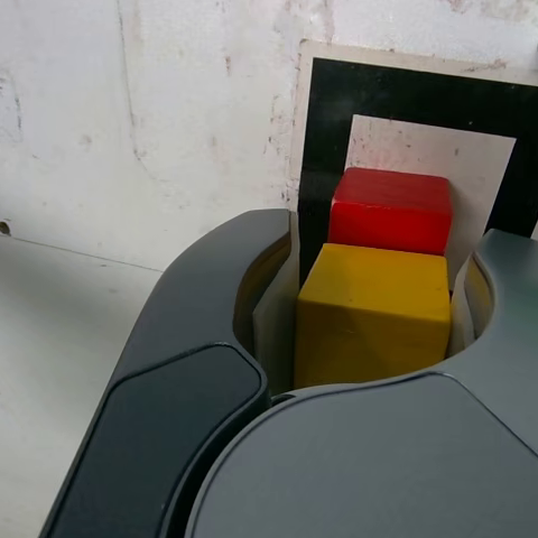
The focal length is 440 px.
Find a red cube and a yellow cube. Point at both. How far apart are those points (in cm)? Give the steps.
Red cube: pixel (382, 210), depth ≈ 14.1 cm
Yellow cube: pixel (372, 305), depth ≈ 11.2 cm
Difference in the image plane ≈ 3.0 cm
Depth difference = 14.1 − 11.2 = 2.9 cm
Total distance = √(difference in the image plane² + depth difference²) = √(3.0² + 2.9²) = 4.2 cm
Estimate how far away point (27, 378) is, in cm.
30.5
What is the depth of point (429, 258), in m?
0.14
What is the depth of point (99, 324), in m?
0.26
